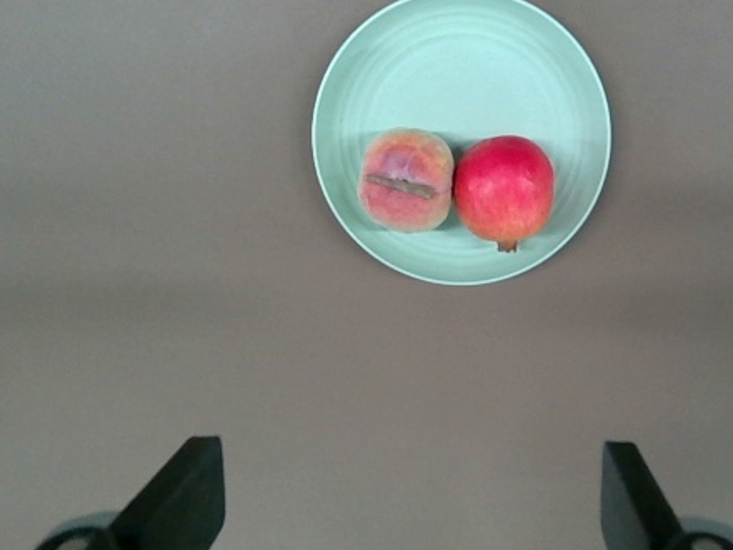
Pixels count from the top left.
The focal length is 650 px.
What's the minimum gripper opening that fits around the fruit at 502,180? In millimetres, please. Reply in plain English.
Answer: The physical width of the fruit at 502,180 comes out to 72 mm.
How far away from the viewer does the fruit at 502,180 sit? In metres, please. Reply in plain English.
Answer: The depth of the fruit at 502,180 is 0.450 m.
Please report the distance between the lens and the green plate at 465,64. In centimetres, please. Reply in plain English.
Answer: From where the picture was taken, the green plate at 465,64 is about 49.0 cm away.
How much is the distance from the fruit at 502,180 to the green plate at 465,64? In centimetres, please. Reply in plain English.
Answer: In the real scene, the fruit at 502,180 and the green plate at 465,64 are separated by 10.3 cm, point to point.
